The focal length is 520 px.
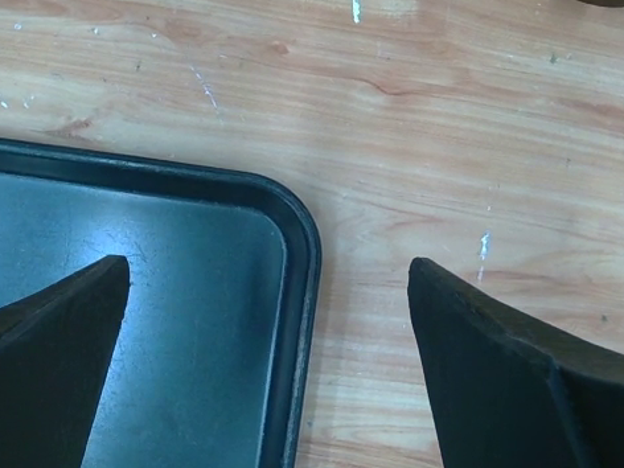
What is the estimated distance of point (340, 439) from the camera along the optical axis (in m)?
0.259

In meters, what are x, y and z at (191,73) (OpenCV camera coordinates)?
(-0.061, -0.081, 0.252)

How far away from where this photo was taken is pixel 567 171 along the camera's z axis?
0.267 meters

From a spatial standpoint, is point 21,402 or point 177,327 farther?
point 177,327

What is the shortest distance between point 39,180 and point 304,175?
0.131 m

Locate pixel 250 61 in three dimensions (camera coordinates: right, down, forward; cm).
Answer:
(-3.1, -8.7, 25.4)

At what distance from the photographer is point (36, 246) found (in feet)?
0.806

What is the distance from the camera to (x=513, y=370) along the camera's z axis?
0.085 metres

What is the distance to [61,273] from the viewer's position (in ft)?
0.810

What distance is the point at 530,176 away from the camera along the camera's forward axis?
265 millimetres

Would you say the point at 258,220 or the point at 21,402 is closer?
the point at 21,402

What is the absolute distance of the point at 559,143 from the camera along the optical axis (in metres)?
0.266

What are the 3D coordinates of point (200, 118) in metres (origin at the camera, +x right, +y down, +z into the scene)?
(-0.056, -0.058, 0.252)

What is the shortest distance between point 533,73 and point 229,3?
0.160 metres

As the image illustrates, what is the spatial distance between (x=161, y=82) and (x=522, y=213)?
0.636 feet

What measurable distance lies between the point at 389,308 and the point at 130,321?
0.419ft

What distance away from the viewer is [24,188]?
0.245 m

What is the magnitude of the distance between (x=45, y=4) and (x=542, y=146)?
0.263m

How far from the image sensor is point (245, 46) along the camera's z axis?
9.99 inches

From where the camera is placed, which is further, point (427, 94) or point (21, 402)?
point (427, 94)

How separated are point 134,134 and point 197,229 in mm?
57
